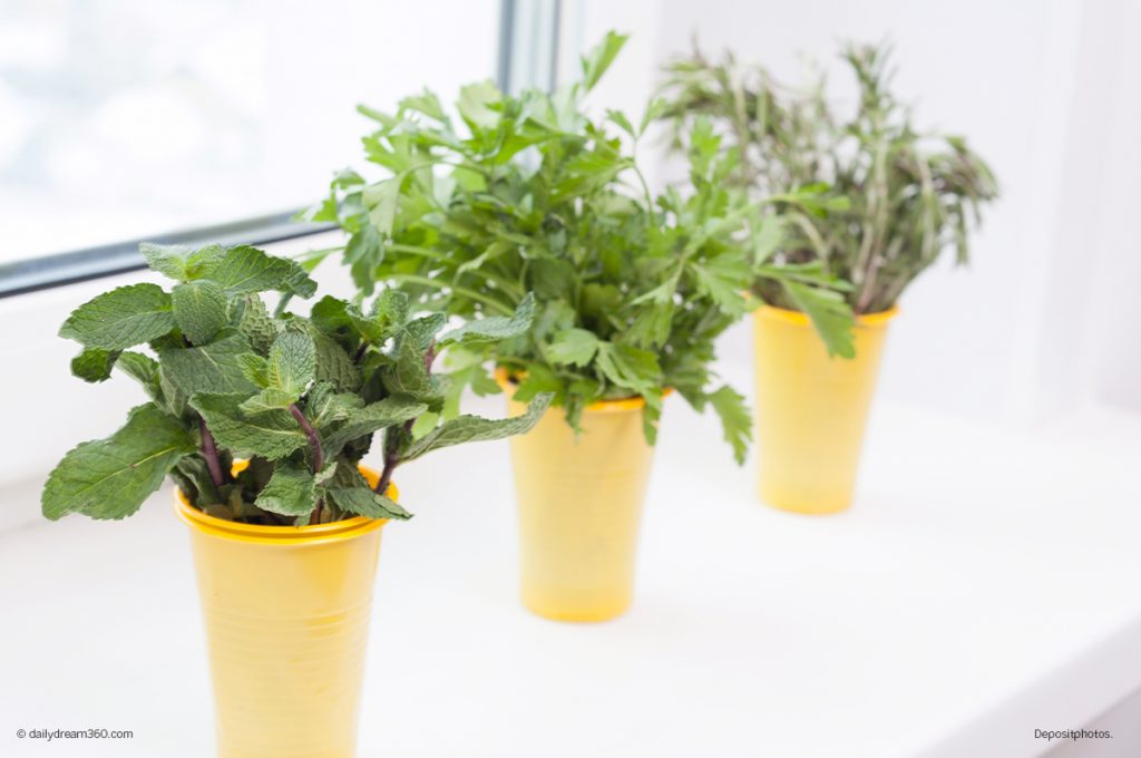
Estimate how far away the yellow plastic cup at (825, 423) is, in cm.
128.2
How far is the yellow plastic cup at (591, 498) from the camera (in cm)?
115.5
